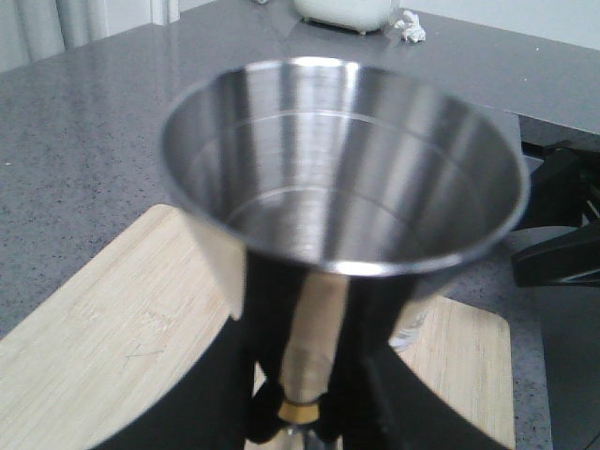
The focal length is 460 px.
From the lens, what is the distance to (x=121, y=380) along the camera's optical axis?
24.8cm

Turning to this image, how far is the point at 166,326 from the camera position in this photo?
281mm

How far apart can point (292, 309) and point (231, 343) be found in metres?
0.027

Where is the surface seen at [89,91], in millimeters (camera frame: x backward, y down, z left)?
(-568, -140, 257)

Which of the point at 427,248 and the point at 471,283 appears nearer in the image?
the point at 427,248

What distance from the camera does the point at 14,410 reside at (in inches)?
8.95

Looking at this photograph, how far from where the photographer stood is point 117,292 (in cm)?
29.6

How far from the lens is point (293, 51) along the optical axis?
811mm

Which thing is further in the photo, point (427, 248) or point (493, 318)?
point (493, 318)

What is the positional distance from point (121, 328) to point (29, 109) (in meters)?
0.352

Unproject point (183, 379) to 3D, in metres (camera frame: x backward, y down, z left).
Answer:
(-0.075, 0.028, 0.019)

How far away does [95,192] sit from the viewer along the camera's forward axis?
40.5 cm

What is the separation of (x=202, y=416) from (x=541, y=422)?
0.952 feet

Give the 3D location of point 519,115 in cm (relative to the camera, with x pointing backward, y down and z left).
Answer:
(-70.6, -13.7, -33.2)

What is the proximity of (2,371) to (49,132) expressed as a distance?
0.302m

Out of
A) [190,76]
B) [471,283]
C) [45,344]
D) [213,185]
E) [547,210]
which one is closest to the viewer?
[213,185]

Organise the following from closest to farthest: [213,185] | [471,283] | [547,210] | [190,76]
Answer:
[213,185]
[547,210]
[471,283]
[190,76]

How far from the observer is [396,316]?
6.8 centimetres

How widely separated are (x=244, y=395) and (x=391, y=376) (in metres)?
0.028

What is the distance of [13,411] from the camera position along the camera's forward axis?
22.7cm

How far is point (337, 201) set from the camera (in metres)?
0.119

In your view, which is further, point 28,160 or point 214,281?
point 28,160
